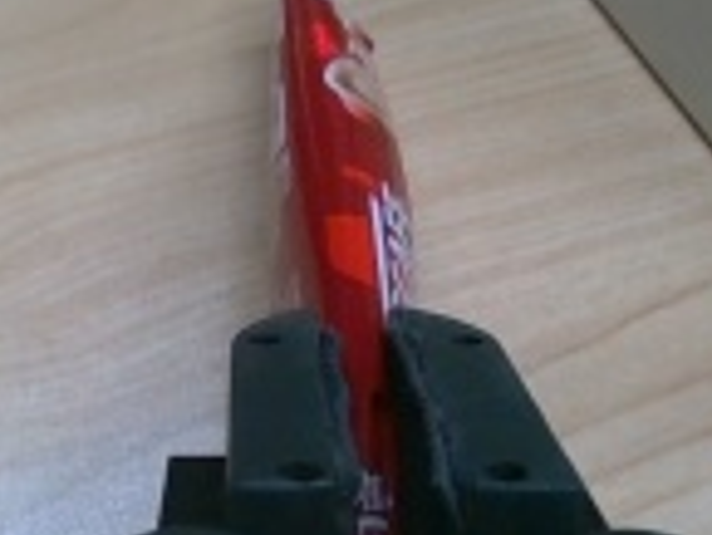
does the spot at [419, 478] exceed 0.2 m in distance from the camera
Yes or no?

no

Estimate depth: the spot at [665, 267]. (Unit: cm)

About 18.1 cm.

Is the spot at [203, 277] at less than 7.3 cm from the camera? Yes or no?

no

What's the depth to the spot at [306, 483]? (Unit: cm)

Roughly 7.6 cm from the viewpoint.

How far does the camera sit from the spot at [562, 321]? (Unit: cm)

17.0 cm.

